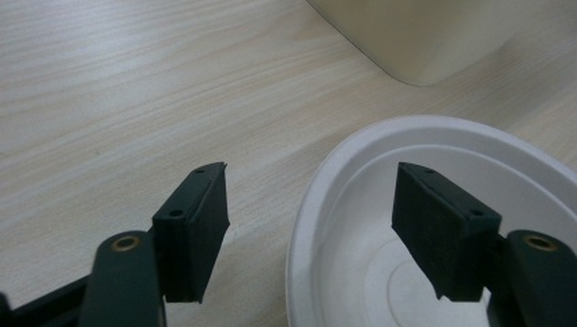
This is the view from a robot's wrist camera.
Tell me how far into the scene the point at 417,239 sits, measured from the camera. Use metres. Its depth is about 0.086 metres.
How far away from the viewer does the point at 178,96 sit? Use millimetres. It's about 167 millimetres away.
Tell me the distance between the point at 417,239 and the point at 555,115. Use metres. They're about 0.205 metres apart.
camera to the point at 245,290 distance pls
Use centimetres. It's 12.2 centimetres away.
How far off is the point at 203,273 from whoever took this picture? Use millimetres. Maybe 77 millimetres.
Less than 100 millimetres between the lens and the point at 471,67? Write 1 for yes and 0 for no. 0
